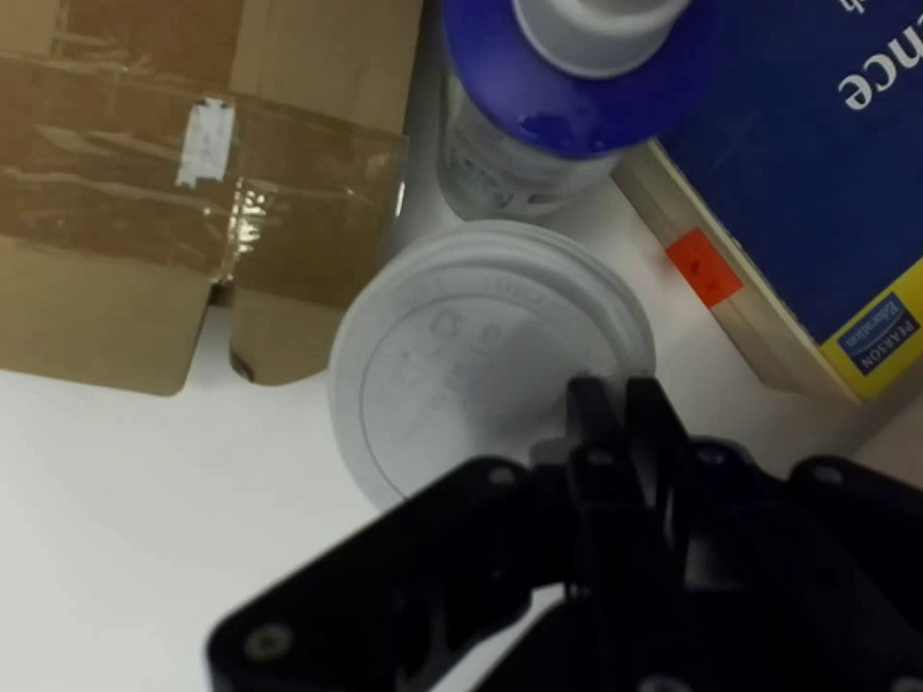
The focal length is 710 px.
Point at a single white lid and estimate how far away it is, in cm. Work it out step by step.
Pixel: (460, 365)
Opposite edges: (335, 435), (604, 267)
Apparent size = √((604 − 335)² + (435 − 267)²) = 317 px
Physical size ≈ 8.2 cm
Distance = focal length × physical size / apparent size = 710 × 8.2 / 317 = 18.4 cm
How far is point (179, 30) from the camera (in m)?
0.195
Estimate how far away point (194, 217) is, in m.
0.197
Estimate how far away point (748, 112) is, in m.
0.230
